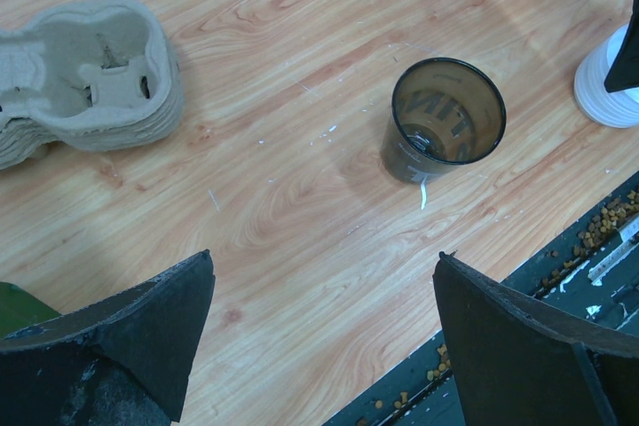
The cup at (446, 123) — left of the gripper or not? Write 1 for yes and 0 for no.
0

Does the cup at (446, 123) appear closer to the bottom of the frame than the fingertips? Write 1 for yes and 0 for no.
0

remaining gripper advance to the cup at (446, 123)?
around 0.210 m

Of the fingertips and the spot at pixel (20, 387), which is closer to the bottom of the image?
the spot at pixel (20, 387)

